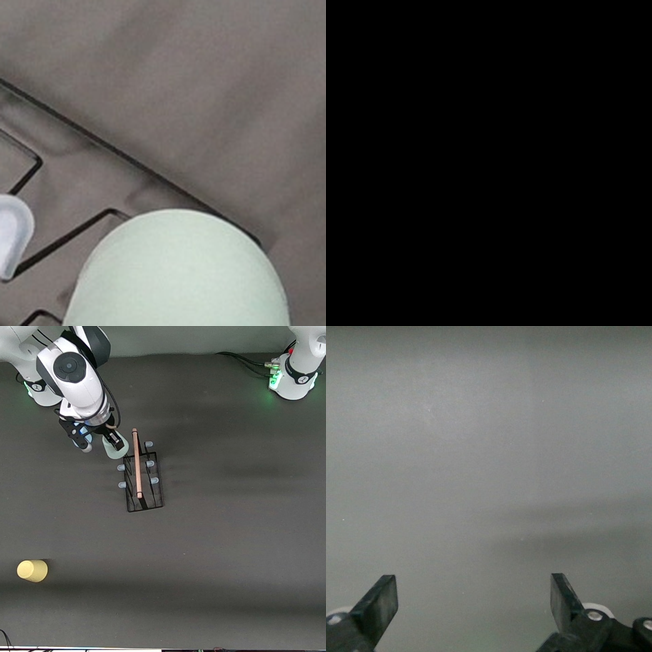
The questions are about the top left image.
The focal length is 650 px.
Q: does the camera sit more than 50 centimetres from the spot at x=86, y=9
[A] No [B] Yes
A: A
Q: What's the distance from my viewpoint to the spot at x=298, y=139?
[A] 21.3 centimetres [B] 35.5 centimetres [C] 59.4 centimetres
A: B
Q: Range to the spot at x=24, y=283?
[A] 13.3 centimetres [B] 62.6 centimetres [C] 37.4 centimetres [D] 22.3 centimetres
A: C
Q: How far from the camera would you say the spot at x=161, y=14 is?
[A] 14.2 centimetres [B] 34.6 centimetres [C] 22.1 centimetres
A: B
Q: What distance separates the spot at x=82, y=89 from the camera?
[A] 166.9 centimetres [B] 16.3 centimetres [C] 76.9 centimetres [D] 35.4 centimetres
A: D
